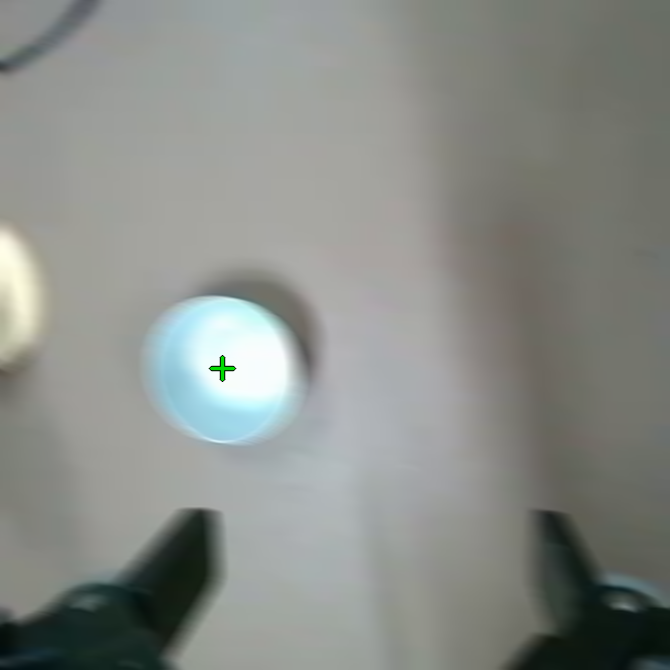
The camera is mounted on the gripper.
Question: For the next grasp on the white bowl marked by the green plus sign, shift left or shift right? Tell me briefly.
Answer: That's left.

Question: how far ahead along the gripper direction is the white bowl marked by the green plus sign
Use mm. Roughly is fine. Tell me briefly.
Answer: Still 312 millimeters.

